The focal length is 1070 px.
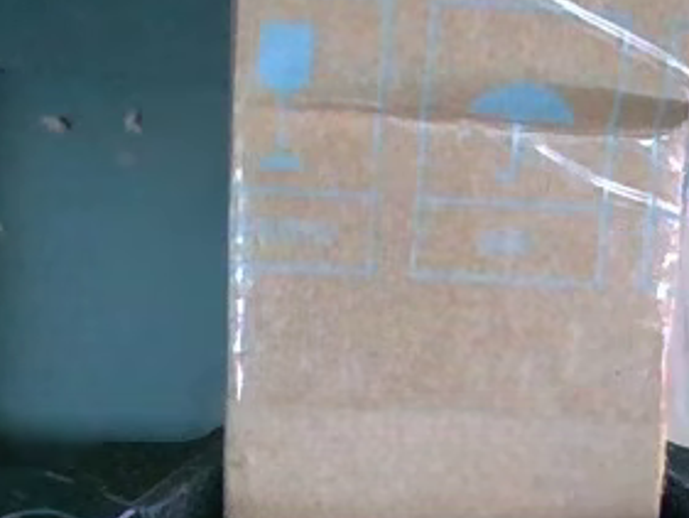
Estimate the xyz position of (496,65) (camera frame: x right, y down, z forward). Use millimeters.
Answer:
(17, -21, 120)

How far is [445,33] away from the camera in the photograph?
12.0 centimetres

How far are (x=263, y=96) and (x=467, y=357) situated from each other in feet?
0.122

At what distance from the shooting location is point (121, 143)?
0.466 meters

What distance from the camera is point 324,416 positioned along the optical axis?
0.406ft

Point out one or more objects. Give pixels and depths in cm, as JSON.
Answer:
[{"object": "grey block", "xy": [94, 227], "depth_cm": 47.4}, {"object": "taped box", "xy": [459, 251], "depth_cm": 12.2}]

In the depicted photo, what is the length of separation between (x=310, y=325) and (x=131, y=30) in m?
0.351

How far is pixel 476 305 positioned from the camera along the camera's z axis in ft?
0.401

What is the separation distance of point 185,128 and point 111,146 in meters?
0.034

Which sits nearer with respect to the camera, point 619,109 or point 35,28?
point 619,109

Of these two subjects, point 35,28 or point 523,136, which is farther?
point 35,28

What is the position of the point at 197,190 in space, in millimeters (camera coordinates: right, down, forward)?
(-63, -29, 468)

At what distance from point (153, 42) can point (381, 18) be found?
0.345m

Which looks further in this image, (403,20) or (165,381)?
(165,381)

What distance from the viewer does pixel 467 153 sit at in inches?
4.76

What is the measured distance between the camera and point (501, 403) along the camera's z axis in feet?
0.404

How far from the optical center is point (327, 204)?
122mm

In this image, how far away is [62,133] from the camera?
467mm
